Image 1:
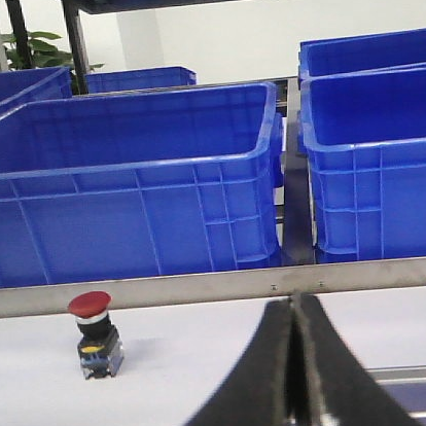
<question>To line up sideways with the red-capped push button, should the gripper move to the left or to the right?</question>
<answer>left</answer>
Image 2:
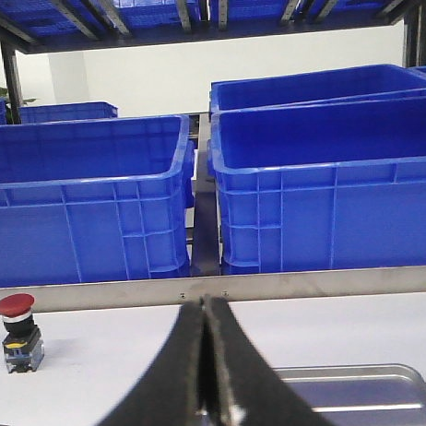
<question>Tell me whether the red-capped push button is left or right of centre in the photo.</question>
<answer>left</answer>
